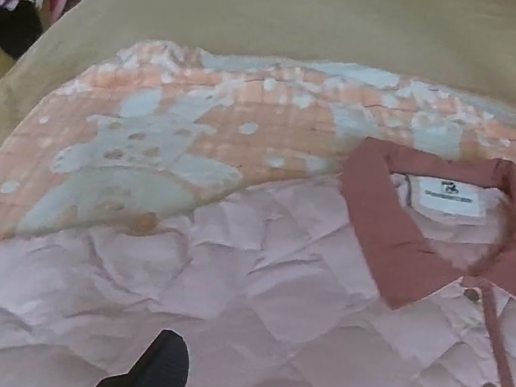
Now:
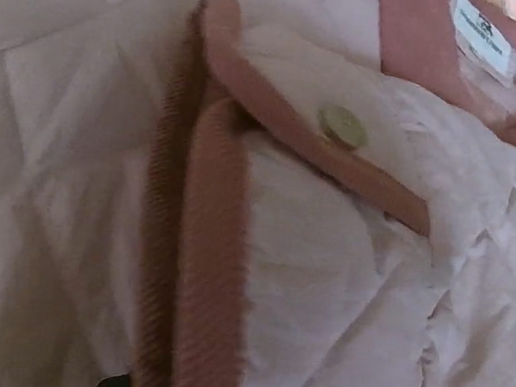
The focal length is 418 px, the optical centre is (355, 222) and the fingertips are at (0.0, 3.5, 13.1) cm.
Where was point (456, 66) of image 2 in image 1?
[429, 249]
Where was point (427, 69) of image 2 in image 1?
[409, 270]
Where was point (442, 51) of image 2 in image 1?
[414, 246]
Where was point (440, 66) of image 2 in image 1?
[417, 260]
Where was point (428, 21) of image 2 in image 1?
[397, 229]
